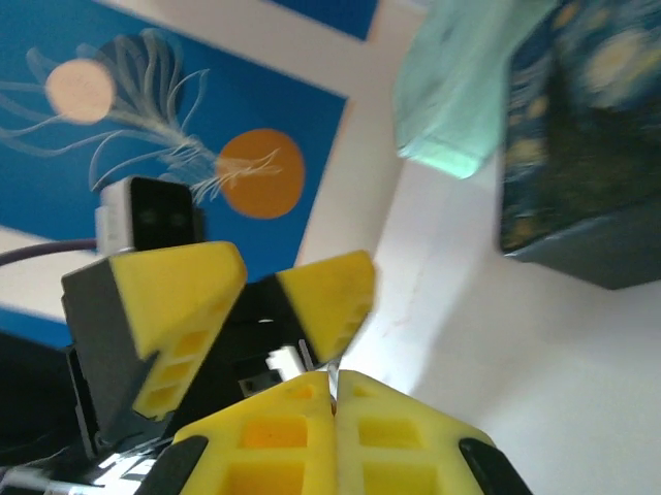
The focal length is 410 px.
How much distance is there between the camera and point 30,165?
67.0cm

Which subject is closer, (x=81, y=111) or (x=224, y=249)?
(x=224, y=249)

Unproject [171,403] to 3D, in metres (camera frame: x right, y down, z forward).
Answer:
(-0.053, 0.053, 0.136)

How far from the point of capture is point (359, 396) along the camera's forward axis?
0.263ft

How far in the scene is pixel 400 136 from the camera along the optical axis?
1.648 ft

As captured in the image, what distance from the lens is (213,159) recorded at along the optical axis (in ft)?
2.37

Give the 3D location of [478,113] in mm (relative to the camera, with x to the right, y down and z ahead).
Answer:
(156, -139, 419)

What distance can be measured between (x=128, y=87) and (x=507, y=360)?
71.1 cm

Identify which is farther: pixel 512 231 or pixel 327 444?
pixel 512 231

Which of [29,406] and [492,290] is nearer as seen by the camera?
[29,406]

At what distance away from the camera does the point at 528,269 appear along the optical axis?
34.7cm

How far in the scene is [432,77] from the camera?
1.539 ft

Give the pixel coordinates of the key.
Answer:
(333,380)

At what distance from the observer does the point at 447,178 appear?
55.1cm

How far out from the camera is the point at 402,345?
53.0 centimetres

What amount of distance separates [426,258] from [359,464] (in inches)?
19.70

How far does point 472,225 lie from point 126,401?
1.343ft

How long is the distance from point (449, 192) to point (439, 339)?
198 millimetres
